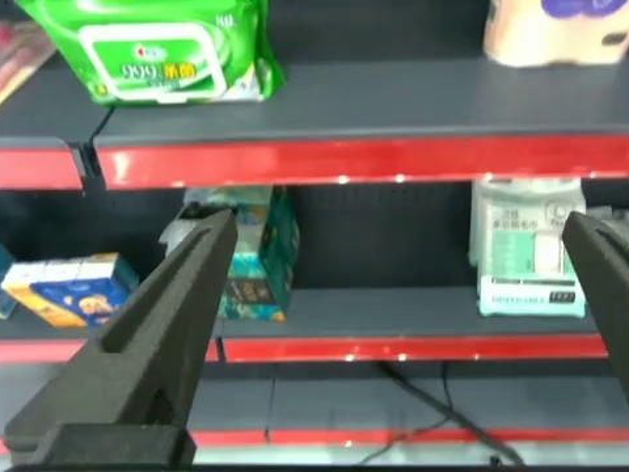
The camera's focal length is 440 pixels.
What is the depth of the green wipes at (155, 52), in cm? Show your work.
Real span ≈ 19.8 cm
Opposite edges: (62, 52), (271, 52)
Apparent span = 271 - 62 = 209 px
Distance from the camera = focal length × real span / apparent span = 440 × 19.8 / 209 = 41.7 cm
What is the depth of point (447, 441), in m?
1.009
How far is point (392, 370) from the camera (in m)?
1.070
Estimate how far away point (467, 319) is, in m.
0.751
